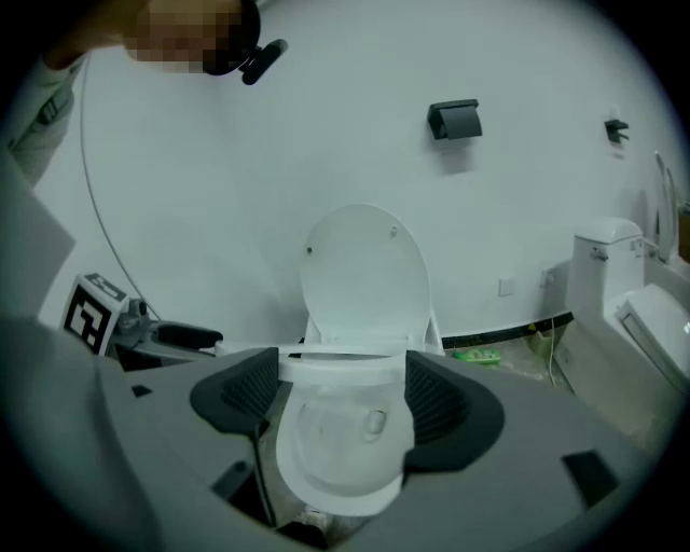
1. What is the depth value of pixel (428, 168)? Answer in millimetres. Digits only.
517
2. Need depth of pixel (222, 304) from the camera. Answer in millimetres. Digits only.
692
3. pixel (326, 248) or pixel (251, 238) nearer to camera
pixel (326, 248)
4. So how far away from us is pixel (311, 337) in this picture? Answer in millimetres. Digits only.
513
